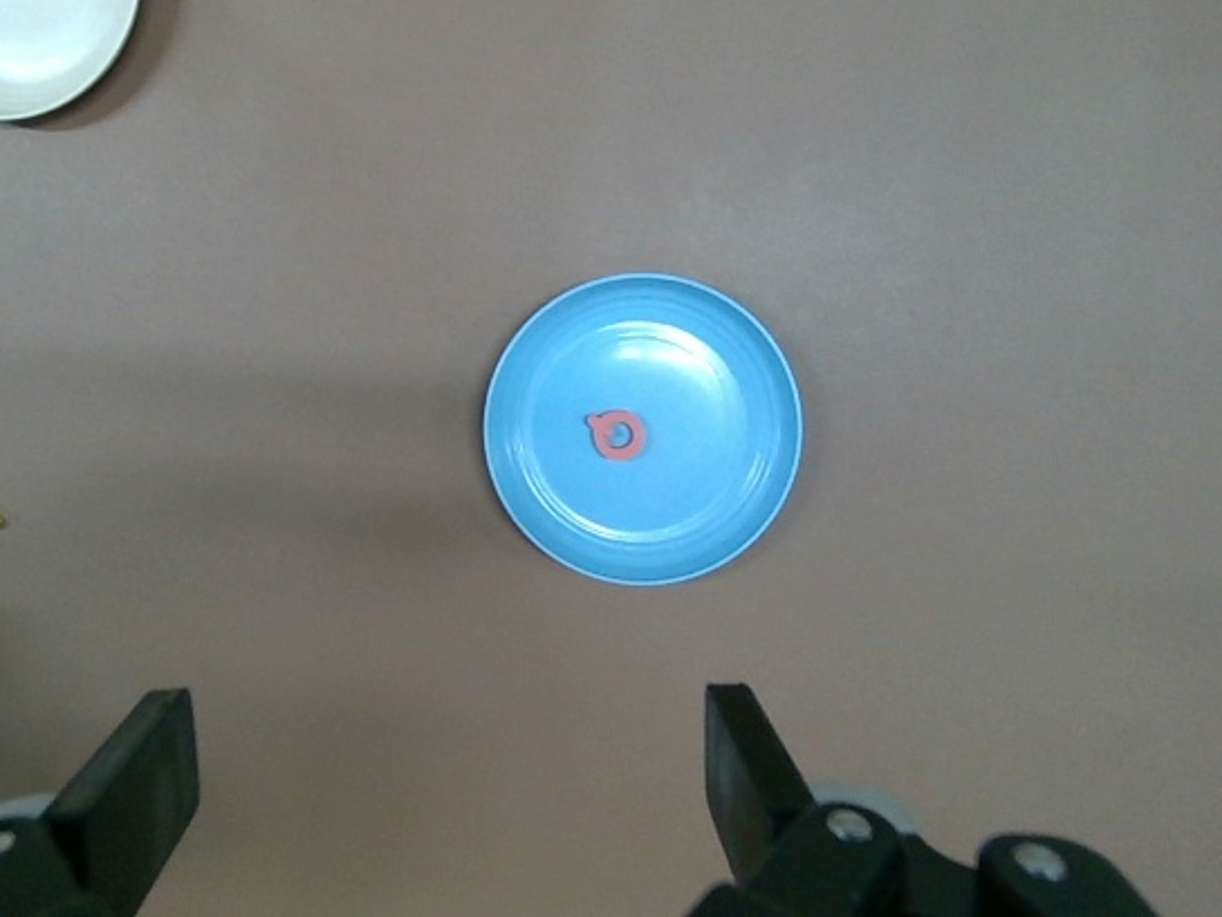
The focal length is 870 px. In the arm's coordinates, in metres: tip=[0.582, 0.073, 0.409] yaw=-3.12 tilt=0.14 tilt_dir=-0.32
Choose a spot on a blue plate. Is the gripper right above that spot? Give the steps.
Blue plate: at (642, 406)
Spot straight below the gripper: (570, 430)
Gap right in the image ≈ 0.046 m
Gap up in the image ≈ 0.015 m
Image right, in the arm's axes = (cos(yaw), sin(yaw)) = (cos(-3.12), sin(-3.12)) = (-1.000, -0.022)
Image up, in the arm's axes = (-sin(yaw), cos(yaw)) = (0.022, -1.000)
Move = gap right × image right + gap up × image up = 0.046 × (-1.000, -0.022) + 0.015 × (0.022, -1.000) = (-0.046, -0.016) m
Target = tip + move = (0.582, 0.073) + (-0.046, -0.016) = (0.536, 0.057) m
Distance to move = √((-0.046)² + (-0.016)²) = 0.049 m
Lined up (within 0.02 m)? 0.049 ≥ 0.02, so no
